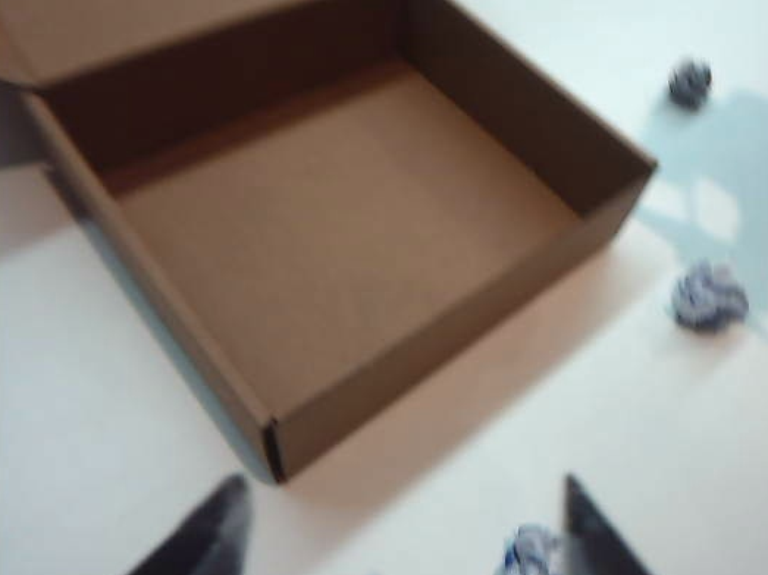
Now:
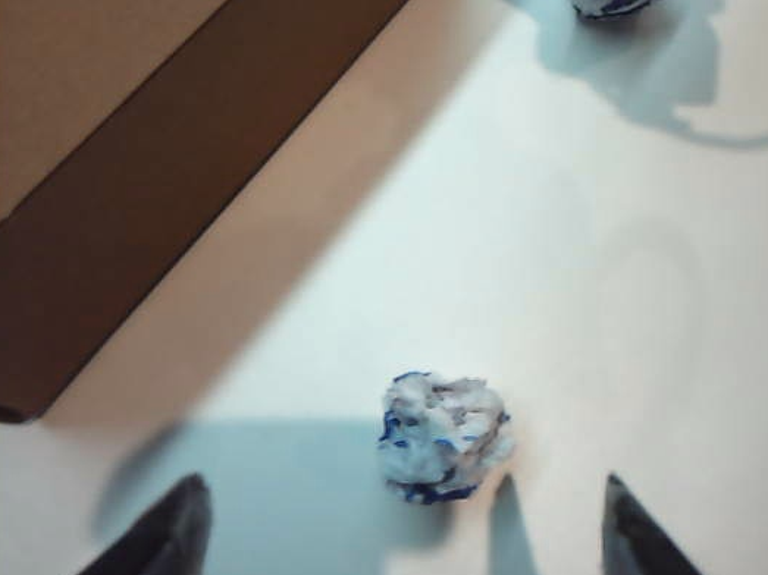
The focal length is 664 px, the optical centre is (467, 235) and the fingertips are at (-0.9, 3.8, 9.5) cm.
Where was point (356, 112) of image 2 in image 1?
[514, 344]
